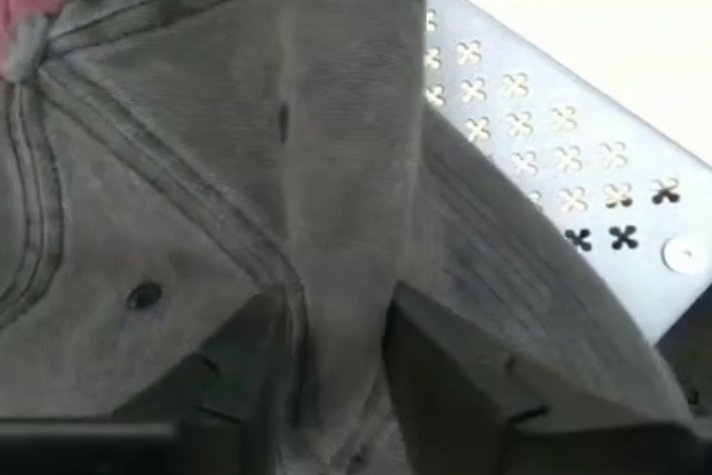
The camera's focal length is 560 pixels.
Viewed through the wrist-mounted camera, the perforated metal rack @ (551, 121) is displaced vertically from the gripper's boresight by 1 in up.
Lining up the fingers on the dark grey hat @ (191, 154) means moving them 1 in to the left and 1 in up.
Relative to my fingers, the perforated metal rack @ (551, 121) is on my right.
